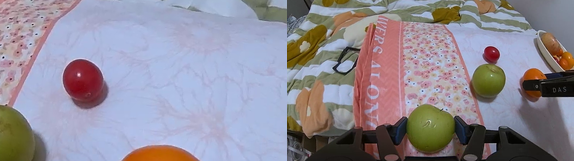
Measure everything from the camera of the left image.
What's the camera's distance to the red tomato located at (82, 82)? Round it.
~20 cm
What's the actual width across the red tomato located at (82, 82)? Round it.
~3 cm
